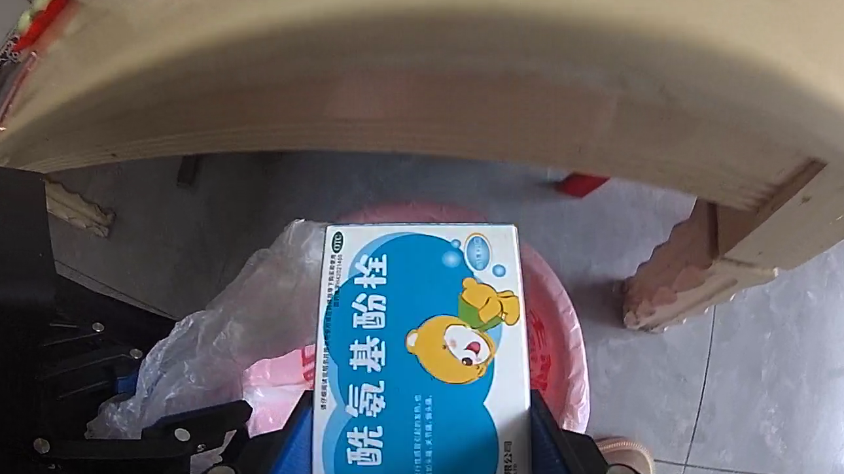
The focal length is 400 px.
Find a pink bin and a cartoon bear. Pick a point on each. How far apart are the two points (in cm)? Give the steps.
Pink bin: pixel (555, 353), depth ~ 27.8 cm
Cartoon bear: pixel (439, 350), depth ~ 11.2 cm
Offset in the image plane ~ 9.6 cm
Depth offset = 27.8 - 11.2 = 16.6 cm
Distance = sqrt(offset in the image plane**2 + depth offset**2) = sqrt(9.6**2 + 16.6**2) = 19.2 cm
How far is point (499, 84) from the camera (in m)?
0.128
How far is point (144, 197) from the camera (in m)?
0.784
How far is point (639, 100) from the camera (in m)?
0.113
